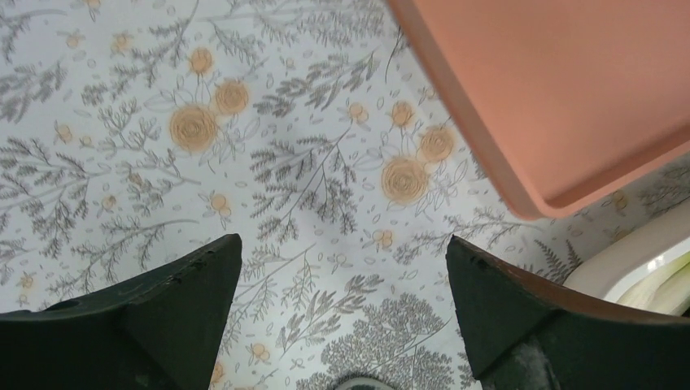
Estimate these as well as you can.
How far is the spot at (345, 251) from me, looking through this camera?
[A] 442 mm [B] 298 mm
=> [B]
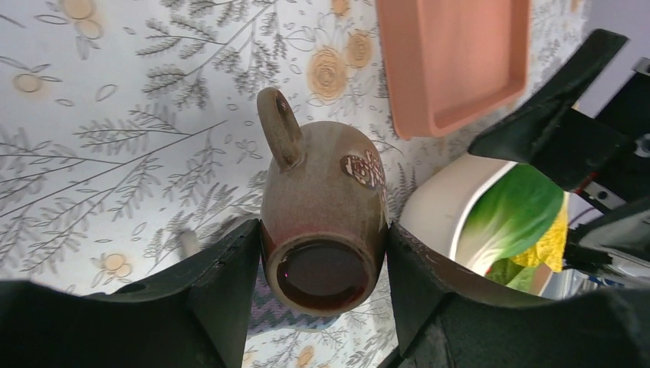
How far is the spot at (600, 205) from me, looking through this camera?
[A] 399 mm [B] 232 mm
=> [B]
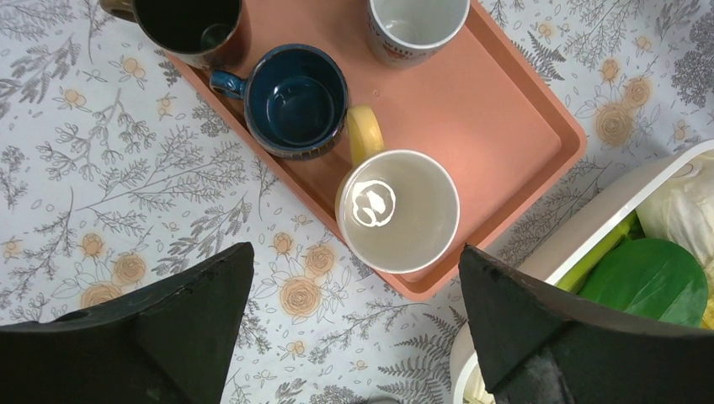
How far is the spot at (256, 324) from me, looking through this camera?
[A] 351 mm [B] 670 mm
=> [A]
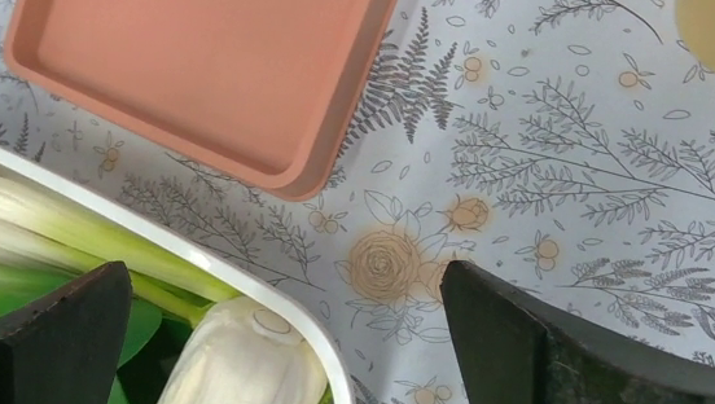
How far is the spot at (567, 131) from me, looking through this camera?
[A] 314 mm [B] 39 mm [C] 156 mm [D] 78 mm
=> [A]
